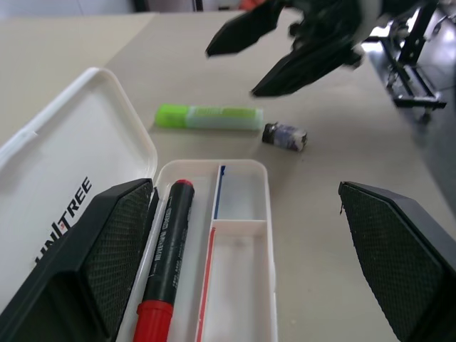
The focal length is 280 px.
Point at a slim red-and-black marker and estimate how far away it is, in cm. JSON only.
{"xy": [154, 311], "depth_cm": 15.8}
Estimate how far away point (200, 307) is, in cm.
16.3
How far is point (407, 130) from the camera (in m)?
0.281
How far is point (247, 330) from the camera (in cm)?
15.7
